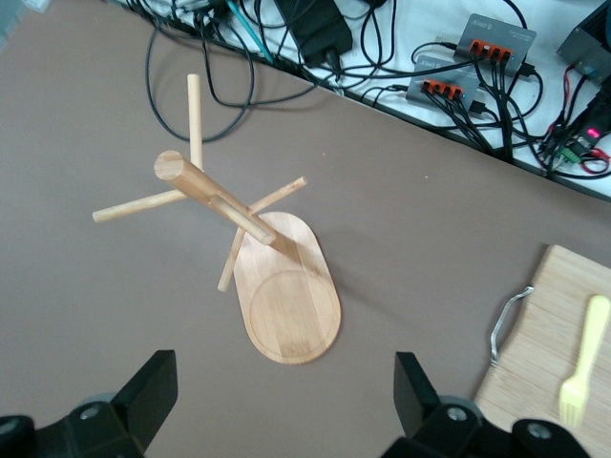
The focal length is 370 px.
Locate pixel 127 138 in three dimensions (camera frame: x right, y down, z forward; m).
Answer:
(-0.309, -0.161, 0.628)

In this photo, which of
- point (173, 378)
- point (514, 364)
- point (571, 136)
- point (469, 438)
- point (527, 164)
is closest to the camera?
point (469, 438)

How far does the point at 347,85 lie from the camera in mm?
587

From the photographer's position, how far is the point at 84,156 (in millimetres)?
634

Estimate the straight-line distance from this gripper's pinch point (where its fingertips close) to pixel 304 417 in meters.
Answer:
0.380

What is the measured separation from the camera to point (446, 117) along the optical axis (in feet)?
1.822

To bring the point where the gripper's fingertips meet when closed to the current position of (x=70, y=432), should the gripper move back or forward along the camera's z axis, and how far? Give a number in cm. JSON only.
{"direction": "back", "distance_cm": 6.7}

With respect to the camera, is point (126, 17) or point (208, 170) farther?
point (126, 17)

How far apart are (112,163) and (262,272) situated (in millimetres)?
329

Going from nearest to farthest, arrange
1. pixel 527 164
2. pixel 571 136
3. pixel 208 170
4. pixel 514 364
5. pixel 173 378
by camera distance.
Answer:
pixel 173 378 < pixel 514 364 < pixel 571 136 < pixel 527 164 < pixel 208 170

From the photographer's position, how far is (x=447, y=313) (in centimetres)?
49.4

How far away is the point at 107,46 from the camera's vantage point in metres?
0.673

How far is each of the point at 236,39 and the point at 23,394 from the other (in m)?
0.663

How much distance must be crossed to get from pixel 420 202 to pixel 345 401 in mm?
292

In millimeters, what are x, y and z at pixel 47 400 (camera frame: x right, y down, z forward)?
(-395, 253, 554)

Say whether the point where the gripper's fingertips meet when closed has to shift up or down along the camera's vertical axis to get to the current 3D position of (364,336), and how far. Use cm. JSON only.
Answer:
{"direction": "down", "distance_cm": 7.9}

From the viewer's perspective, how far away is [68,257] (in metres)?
0.599

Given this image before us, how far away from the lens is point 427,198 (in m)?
0.528

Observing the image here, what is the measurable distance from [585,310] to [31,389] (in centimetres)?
78.7

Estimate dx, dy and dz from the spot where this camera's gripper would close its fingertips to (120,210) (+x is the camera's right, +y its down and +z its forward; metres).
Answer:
(-0.148, -0.081, 0.146)

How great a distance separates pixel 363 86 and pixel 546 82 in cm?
26.5

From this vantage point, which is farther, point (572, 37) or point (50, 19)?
point (50, 19)

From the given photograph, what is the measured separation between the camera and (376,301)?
511 millimetres

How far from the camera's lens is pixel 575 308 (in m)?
0.457

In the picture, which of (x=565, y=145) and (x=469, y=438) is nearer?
(x=469, y=438)

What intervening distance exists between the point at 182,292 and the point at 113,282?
120 millimetres

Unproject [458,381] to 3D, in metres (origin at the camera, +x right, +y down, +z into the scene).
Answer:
(0.194, 0.192, 0.475)
